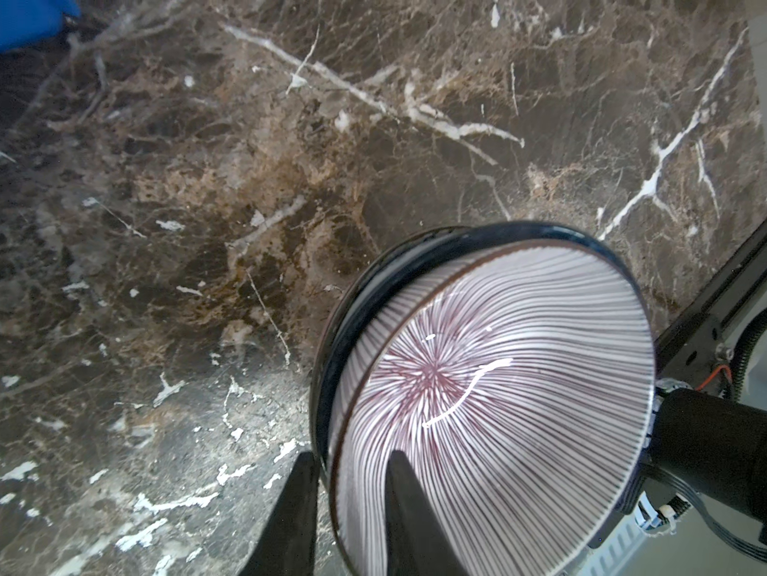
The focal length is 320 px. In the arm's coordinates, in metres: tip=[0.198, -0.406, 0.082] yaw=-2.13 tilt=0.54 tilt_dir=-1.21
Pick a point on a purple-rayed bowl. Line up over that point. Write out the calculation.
Purple-rayed bowl: pixel (492, 379)
Spot straight below the gripper: (298, 390)
Gap right in the image ~ 0.074 m
Gap up in the image ~ 0.012 m
Image right, in the arm's axes = (cos(yaw), sin(yaw)) = (cos(-2.13), sin(-2.13)) = (-0.531, -0.848)
Image up, in the arm's axes = (-sin(yaw), cos(yaw)) = (0.848, -0.531)
Move = gap right * image right + gap up * image up = 0.074 * (-0.531, -0.848) + 0.012 * (0.848, -0.531) = (-0.029, -0.069) m
Goal = tip + move = (0.198, -0.406) + (-0.029, -0.069) = (0.169, -0.475) m
Distance to move = sqrt((-0.029)**2 + (-0.069)**2) = 0.075 m
Lined up to begin with (within 0.02 m)? 0.075 >= 0.02, so no
